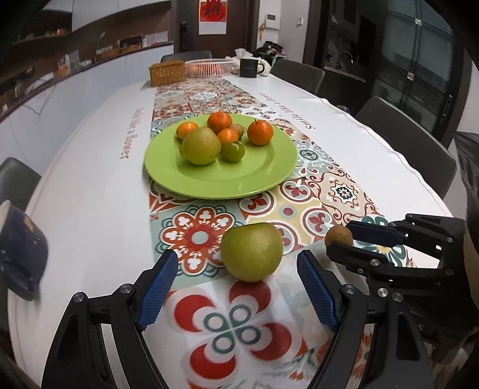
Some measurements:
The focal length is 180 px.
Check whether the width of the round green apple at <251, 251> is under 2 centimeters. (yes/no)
No.
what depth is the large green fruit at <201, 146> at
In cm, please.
20.9 centimeters.
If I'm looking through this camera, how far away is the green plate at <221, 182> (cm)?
20.7 centimeters.
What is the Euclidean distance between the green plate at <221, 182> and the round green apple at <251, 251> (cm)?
10.5 centimeters.
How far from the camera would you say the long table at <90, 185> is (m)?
0.217 meters.
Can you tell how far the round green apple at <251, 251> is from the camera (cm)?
12.2 centimeters.
